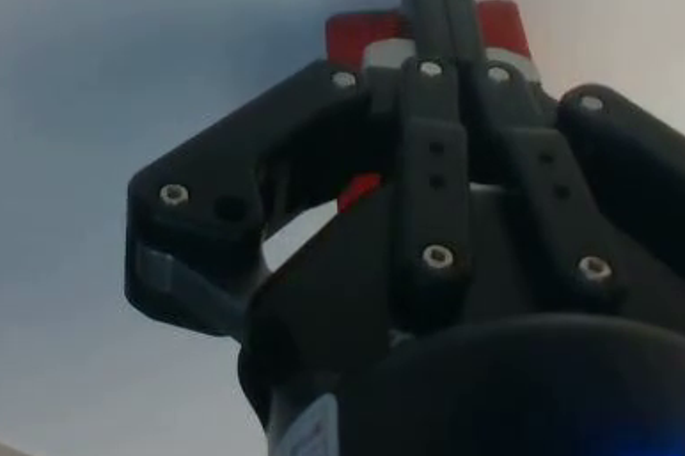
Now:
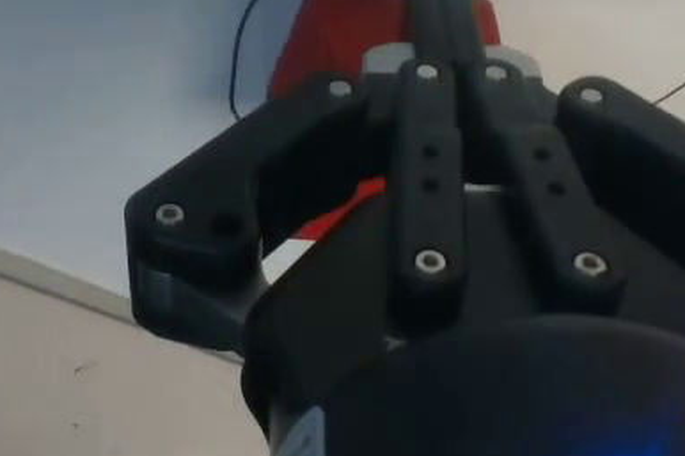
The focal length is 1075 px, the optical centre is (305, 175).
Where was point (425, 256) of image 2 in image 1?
moved
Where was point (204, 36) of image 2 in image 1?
hidden
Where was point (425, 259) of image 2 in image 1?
moved
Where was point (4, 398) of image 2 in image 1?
out of view
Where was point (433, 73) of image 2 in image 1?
moved
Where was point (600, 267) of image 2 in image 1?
moved
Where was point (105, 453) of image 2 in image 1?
out of view
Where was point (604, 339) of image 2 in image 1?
on the gripper
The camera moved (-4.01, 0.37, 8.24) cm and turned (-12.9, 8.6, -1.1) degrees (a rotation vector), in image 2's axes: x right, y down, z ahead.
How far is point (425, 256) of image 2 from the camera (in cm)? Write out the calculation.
Match in image 1: it moved, so can't triangulate
Depth ≈ 13.4 cm
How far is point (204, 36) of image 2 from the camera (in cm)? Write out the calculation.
Match in image 1: hidden, so can't triangulate
Depth ≈ 29.1 cm
